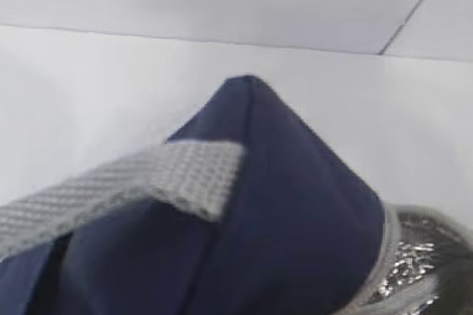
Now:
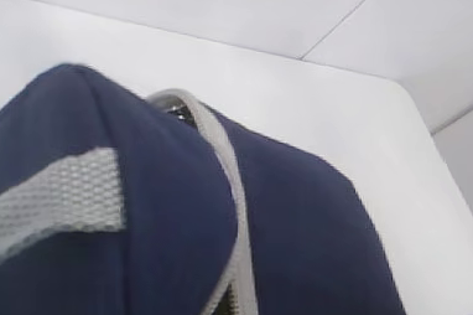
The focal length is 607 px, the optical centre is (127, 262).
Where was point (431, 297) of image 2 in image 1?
out of view
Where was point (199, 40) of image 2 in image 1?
out of view
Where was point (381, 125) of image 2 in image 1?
out of view
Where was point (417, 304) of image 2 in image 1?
out of view
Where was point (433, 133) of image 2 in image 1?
out of view
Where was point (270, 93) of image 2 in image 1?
out of view
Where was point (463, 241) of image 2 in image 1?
out of view
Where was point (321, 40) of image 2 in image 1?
out of view
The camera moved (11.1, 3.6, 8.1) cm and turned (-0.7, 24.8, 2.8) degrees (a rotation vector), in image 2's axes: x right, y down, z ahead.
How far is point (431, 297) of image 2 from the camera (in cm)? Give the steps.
Same point in image 1: out of view, so can't triangulate
Depth by eye ≈ 63.2 cm
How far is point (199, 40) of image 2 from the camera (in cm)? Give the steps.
Same point in image 1: out of view, so can't triangulate
Depth by eye ≈ 60.7 cm
